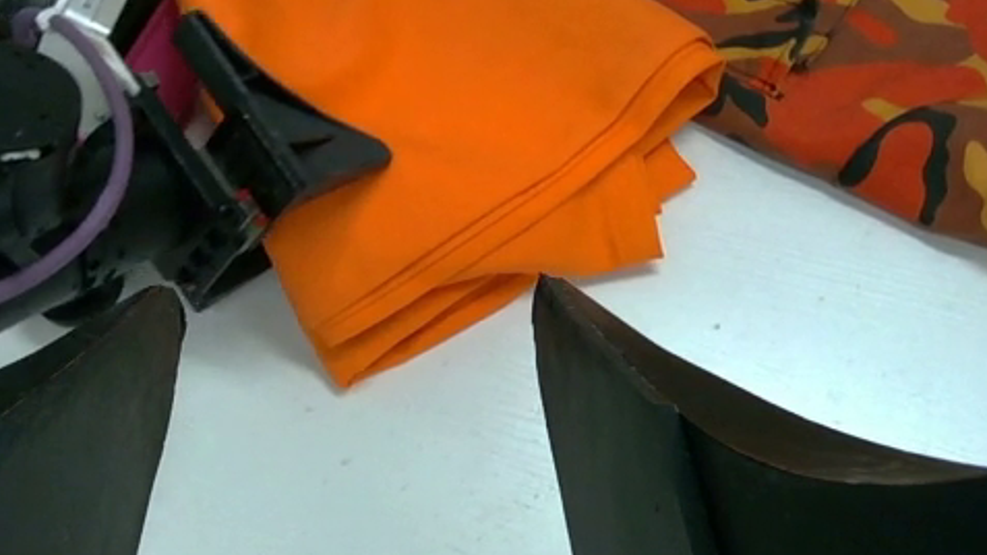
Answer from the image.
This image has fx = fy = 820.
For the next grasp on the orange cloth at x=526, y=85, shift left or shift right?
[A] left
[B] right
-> [B] right
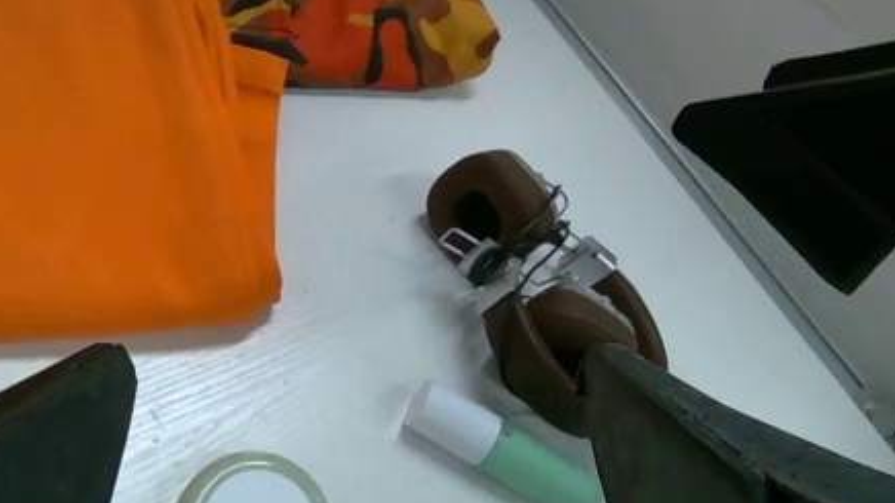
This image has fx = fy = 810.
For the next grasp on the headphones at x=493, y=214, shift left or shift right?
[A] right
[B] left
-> [A] right
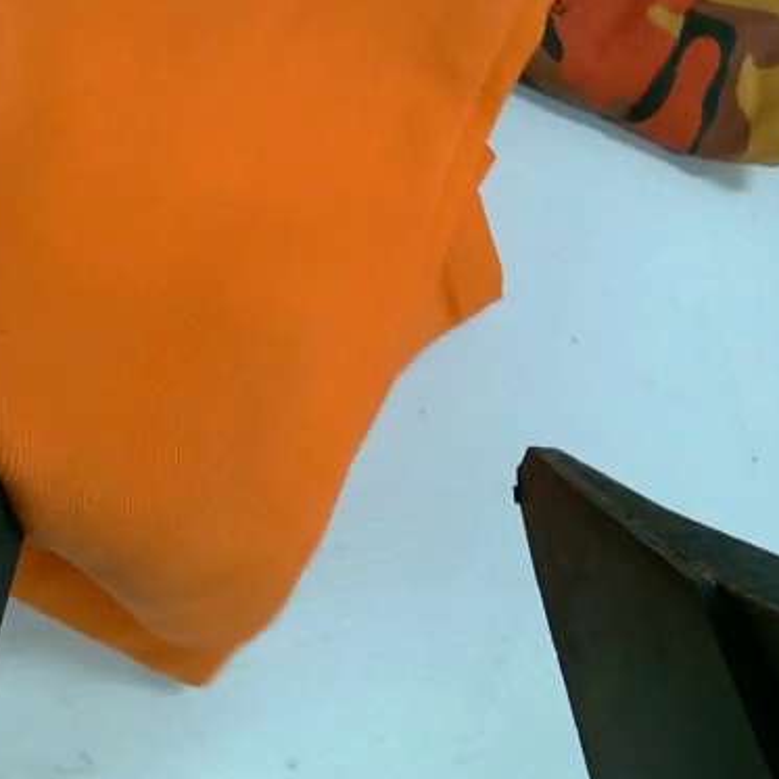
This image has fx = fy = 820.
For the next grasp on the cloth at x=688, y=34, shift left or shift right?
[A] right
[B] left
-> [A] right
